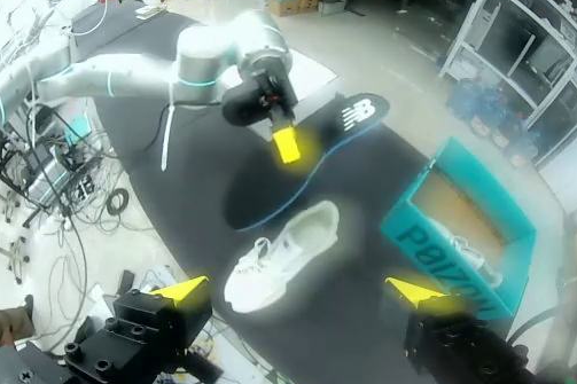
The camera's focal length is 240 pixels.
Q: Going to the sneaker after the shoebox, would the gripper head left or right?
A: left
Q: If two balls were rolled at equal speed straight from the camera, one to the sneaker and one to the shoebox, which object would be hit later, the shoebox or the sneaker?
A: the shoebox
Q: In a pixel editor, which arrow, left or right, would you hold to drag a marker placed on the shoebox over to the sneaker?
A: left
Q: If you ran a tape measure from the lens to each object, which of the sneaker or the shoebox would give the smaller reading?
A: the sneaker
